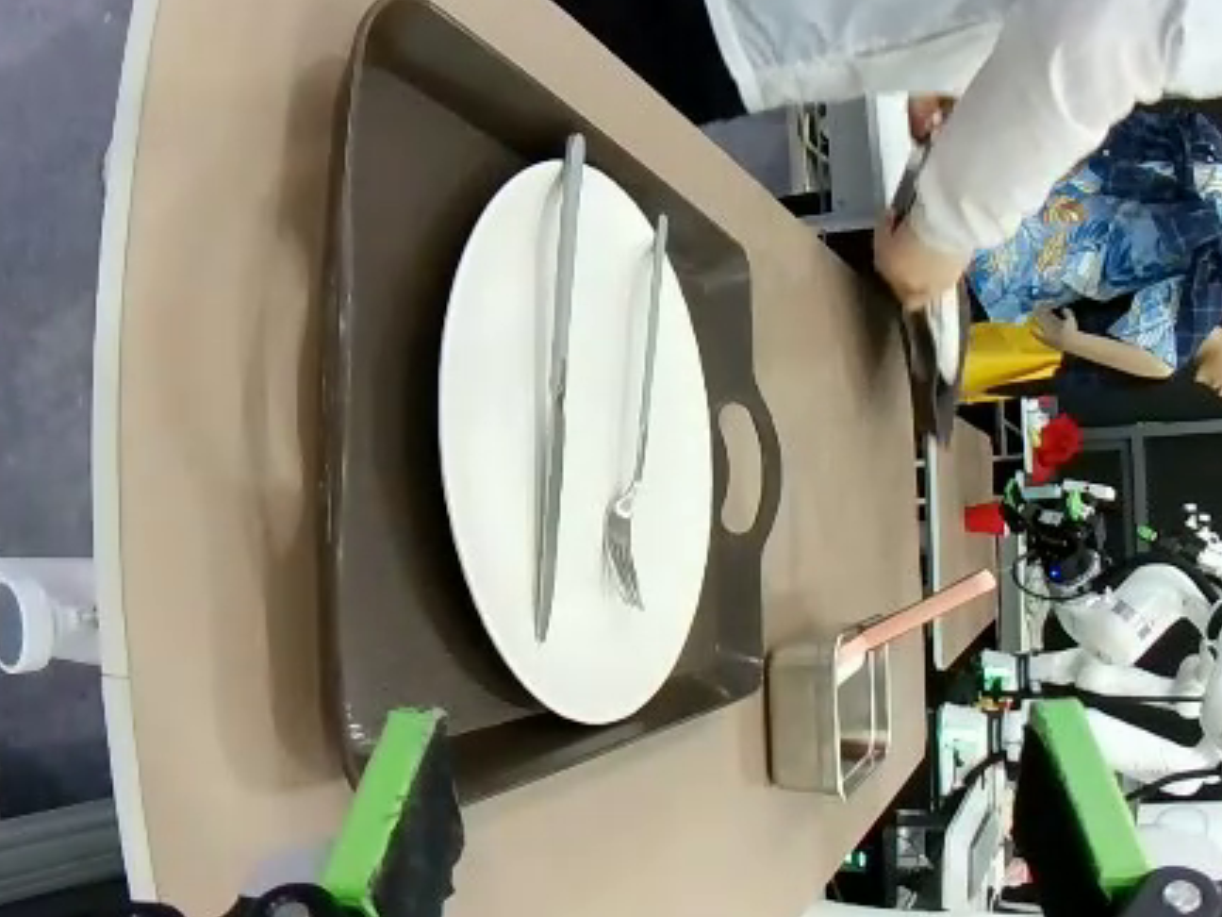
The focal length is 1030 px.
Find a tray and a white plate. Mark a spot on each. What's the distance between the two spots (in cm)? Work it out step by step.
Tray: pixel (439, 117), depth ≈ 39.6 cm
White plate: pixel (603, 658), depth ≈ 46.4 cm
Gap across the image ≈ 23.9 cm
Depth gap = 46.4 − 39.6 = 6.8 cm
Distance = √(gap across the image² + depth gap²) = √(23.9² + 6.8²) = 24.8 cm
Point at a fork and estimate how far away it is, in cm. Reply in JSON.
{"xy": [618, 527], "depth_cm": 49.4}
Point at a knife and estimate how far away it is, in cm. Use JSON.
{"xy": [572, 148], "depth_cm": 44.0}
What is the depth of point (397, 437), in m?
0.365
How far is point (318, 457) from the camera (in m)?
0.326
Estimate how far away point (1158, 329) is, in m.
1.883
